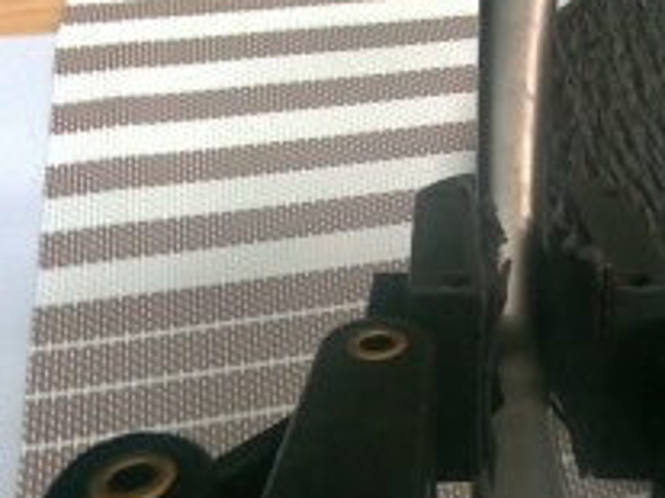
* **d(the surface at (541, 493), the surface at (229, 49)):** 19cm
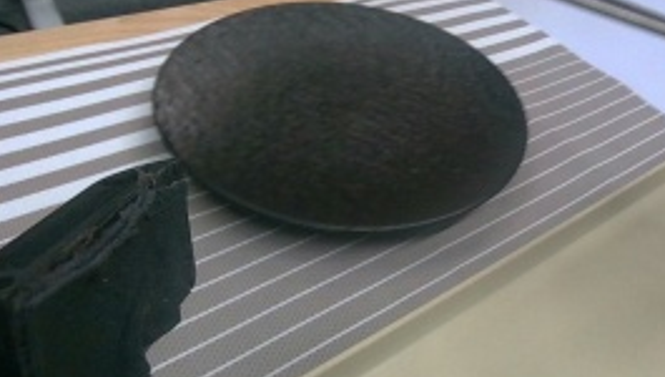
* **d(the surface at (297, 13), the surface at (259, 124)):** 11cm
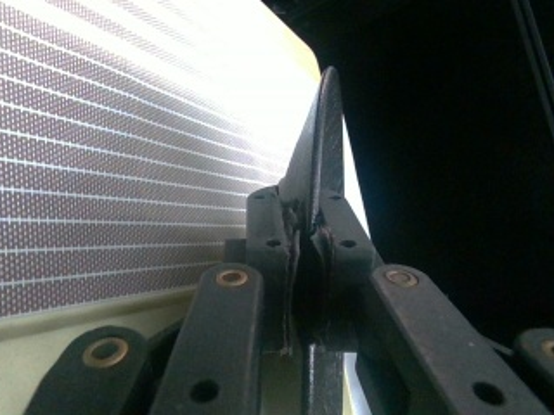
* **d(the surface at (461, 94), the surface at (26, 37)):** 122cm
